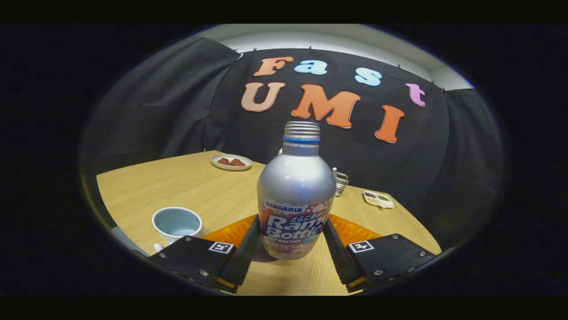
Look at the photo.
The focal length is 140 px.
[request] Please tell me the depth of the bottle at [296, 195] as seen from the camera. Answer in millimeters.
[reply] 96 mm
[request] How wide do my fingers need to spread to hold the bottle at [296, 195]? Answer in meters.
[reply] 0.061 m
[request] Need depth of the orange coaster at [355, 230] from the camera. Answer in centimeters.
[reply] 10.2 cm
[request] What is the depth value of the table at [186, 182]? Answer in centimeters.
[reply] 38.3 cm
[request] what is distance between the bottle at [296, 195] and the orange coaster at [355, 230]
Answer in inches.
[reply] 2.7 in
